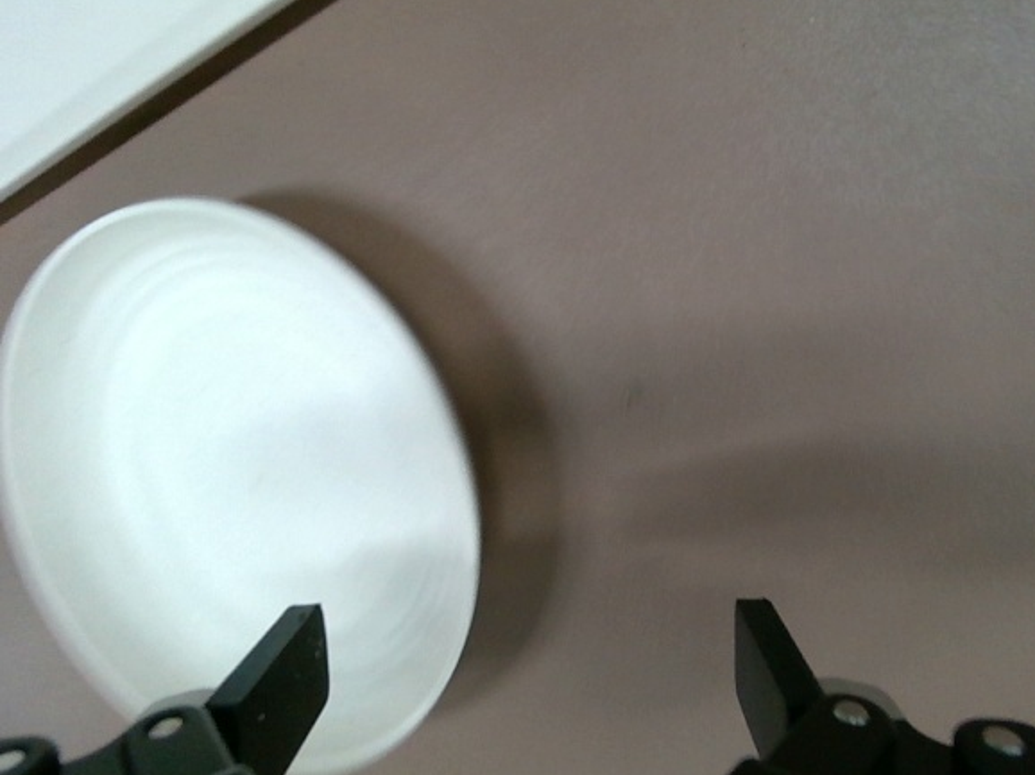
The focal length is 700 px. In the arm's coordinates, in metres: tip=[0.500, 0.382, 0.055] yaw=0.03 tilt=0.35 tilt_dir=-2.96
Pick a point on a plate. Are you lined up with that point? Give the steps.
Plate: at (233, 448)
Where the gripper would land: (602, 525)
Gap right in the picture ≈ -0.142 m
Gap up in the picture ≈ 0.014 m
Picture right, in the arm's axes = (cos(yaw), sin(yaw)) = (cos(0.03), sin(0.03)) = (1.000, 0.030)
Picture up, in the arm's axes = (-sin(yaw), cos(yaw)) = (-0.030, 1.000)
Move = gap right × picture right + gap up × picture up = -0.142 × (1.000, 0.030) + 0.014 × (-0.030, 1.000) = (-0.142, 0.010) m
Goal = tip + move = (0.500, 0.382) + (-0.142, 0.010) = (0.358, 0.392) m
Distance to move = √((-0.142)² + 0.010²) = 0.142 m
Lined up (within 0.02 m)? 0.142 ≥ 0.02, so no
